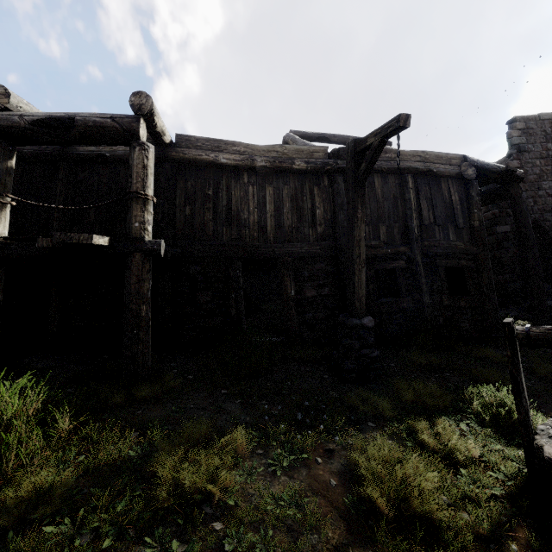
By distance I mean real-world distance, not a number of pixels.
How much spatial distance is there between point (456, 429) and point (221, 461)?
3.45m

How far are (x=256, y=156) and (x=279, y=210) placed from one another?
1631 mm

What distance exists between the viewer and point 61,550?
210 cm

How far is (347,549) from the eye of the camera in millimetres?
2271

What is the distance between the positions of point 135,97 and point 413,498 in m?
6.94

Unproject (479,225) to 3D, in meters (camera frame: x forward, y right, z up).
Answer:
(8.90, 6.55, 1.63)

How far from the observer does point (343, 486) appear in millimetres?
2920

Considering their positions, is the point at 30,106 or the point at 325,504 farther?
the point at 30,106

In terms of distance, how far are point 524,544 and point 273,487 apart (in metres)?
2.27

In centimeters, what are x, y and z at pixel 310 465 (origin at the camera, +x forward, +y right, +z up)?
(318, 39, -218)

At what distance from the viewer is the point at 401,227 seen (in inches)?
335

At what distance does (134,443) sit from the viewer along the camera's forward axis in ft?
10.7

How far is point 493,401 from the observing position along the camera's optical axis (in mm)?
4480

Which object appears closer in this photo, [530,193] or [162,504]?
[162,504]

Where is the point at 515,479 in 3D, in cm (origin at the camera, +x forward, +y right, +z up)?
(313, 272, -231)

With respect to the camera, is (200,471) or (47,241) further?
(47,241)

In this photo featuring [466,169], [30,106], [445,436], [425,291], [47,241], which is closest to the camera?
[445,436]

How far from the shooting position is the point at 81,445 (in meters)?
3.08

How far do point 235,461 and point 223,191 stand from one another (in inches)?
247

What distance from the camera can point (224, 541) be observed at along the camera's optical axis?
7.18 ft

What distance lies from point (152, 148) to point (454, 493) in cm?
665

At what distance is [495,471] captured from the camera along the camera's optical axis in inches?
128

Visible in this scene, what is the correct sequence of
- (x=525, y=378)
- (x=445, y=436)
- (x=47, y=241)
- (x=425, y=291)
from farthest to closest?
(x=425, y=291)
(x=525, y=378)
(x=47, y=241)
(x=445, y=436)
